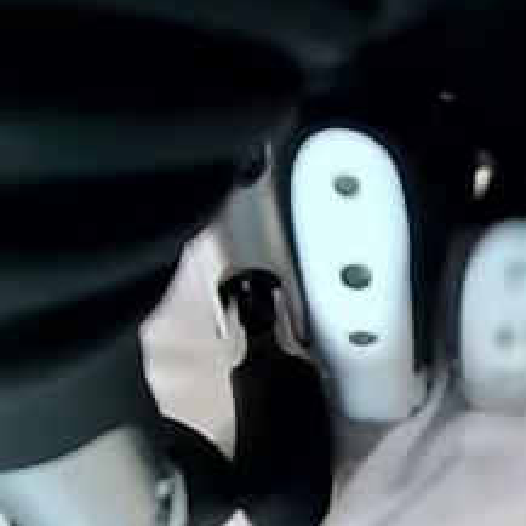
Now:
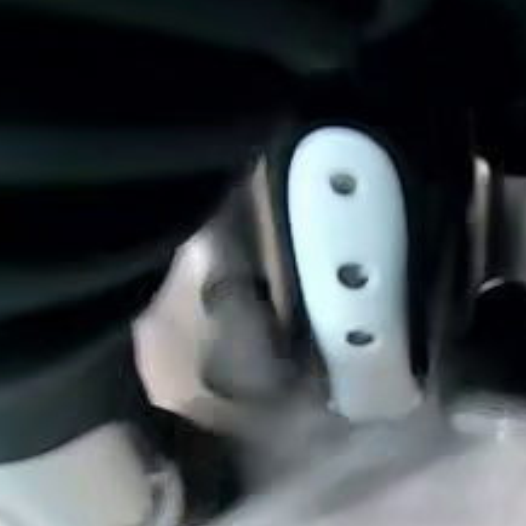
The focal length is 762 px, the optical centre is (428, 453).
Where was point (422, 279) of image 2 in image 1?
on the gripper
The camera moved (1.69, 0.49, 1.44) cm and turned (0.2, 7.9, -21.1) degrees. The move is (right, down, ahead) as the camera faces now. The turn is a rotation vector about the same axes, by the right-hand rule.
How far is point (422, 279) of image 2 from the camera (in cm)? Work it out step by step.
Same point in image 1: it moves with the camera, so can't triangulate
Estimated depth ≈ 9.6 cm
